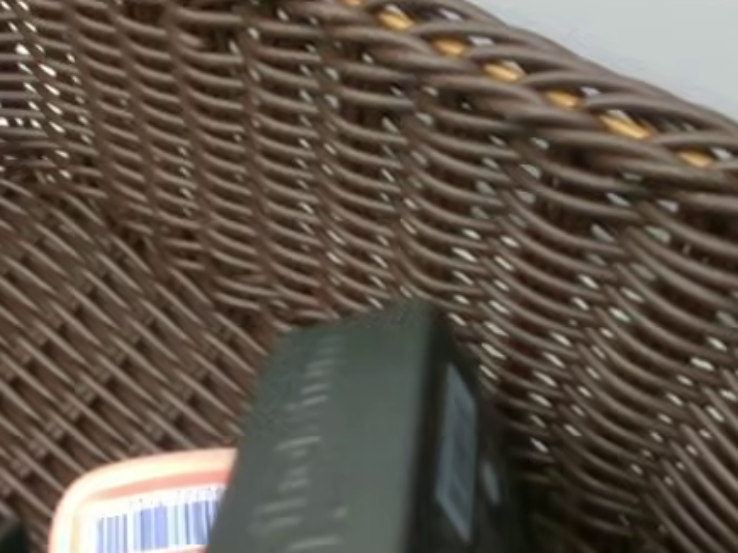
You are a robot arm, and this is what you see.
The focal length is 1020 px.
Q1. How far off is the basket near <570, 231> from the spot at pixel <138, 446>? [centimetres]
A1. 12.6 cm.

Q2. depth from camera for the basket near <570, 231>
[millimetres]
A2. 178 mm.

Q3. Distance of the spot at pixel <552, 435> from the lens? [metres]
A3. 0.216 m.

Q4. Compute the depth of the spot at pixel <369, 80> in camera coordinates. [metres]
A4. 0.190 m.

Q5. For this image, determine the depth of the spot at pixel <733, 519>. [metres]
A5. 0.188 m.

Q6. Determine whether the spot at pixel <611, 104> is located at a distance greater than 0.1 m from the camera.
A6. Yes.

